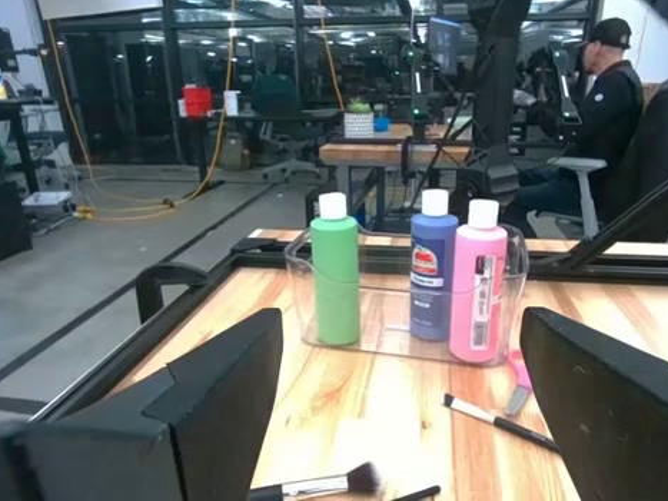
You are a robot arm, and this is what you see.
Would the blue bottle at (436,224) need to be nudged right or left to be horizontally centred in the image? Answer in JSON. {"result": "left"}
so is the green bottle at (334,226) more than 18 inches from the fingertips in a straight line or what? Answer in JSON. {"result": false}
If the fingertips moved straight toward the pink bottle at (481,245) and could travel 20 inches, would they fall short of it? Answer in JSON. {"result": false}
